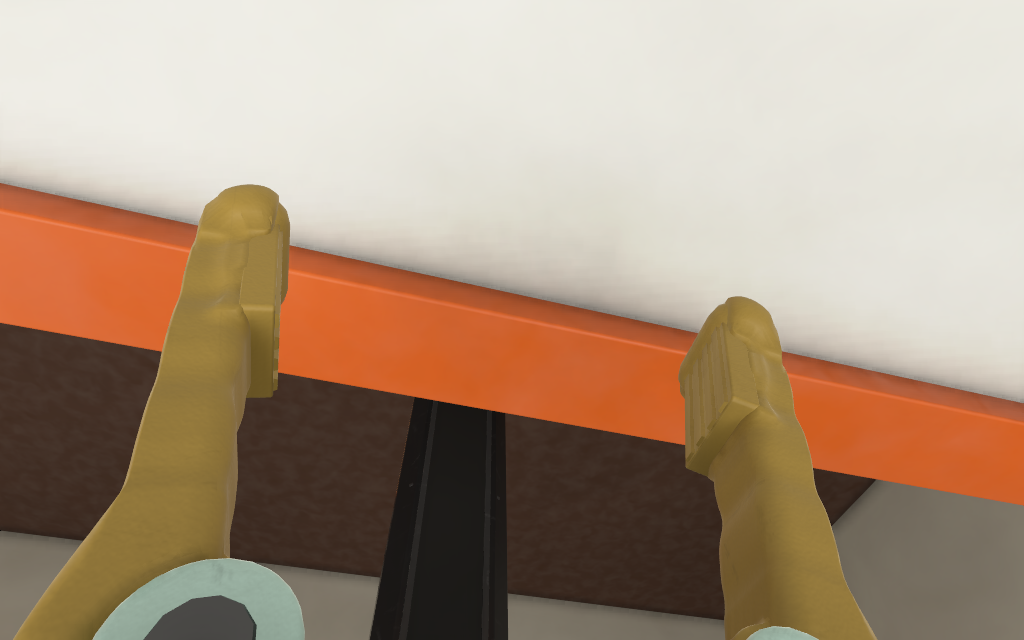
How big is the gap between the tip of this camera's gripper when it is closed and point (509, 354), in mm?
126

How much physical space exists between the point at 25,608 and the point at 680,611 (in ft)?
6.656

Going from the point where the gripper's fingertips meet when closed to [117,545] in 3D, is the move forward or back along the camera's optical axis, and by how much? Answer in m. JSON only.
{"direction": "back", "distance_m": 0.079}

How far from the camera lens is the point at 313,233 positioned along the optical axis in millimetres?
247

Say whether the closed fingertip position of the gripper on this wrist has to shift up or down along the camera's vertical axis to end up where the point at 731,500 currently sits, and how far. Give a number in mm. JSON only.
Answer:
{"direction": "down", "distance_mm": 40}

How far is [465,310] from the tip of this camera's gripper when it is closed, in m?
0.111

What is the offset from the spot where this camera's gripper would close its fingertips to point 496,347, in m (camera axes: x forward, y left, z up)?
(0.122, 0.005, -0.020)

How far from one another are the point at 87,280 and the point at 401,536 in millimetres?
375

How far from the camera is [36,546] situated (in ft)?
5.362

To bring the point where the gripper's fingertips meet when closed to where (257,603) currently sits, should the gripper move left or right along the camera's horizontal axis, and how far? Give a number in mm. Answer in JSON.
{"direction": "left", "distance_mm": 23}

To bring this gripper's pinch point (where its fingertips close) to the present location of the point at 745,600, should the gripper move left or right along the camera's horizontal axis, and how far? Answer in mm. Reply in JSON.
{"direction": "right", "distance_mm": 37}

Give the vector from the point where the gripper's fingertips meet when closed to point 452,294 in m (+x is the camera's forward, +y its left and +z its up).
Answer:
(0.114, 0.025, 0.005)

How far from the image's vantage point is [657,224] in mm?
247

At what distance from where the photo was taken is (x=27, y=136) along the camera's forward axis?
22.0cm

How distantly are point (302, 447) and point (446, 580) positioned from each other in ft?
3.616

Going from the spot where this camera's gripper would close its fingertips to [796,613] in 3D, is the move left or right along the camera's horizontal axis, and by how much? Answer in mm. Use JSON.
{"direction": "right", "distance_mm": 40}

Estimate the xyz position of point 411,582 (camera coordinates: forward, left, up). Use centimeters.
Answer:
(48.3, 8.9, -23.2)

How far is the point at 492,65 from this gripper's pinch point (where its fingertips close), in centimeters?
11.6

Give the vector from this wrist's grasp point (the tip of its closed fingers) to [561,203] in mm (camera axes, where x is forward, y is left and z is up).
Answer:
(105, -24, 45)

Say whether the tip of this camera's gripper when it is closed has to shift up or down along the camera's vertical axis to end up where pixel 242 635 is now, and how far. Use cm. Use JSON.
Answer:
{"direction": "down", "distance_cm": 3.6}
